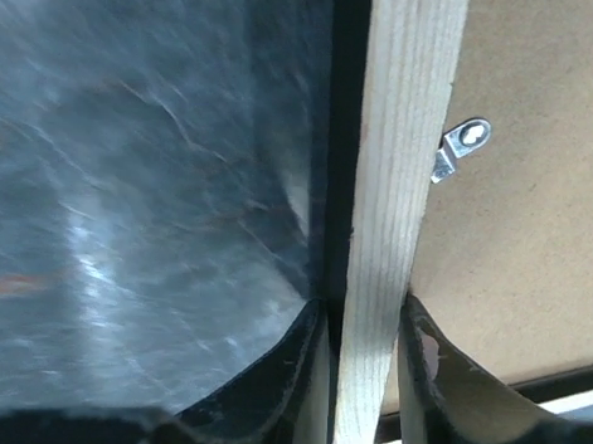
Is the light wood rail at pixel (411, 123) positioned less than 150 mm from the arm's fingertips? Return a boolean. true
